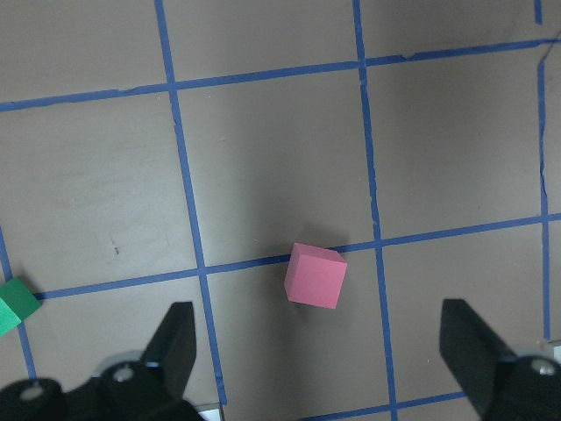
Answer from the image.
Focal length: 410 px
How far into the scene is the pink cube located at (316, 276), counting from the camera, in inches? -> The depth is 19.1 in.
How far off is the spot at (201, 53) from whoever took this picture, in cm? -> Depth: 49.4 cm.
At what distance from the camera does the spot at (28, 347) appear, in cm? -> Roughly 52.3 cm.
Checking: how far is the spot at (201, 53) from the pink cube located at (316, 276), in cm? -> Straight line: 30.0 cm.
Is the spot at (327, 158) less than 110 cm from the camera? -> yes
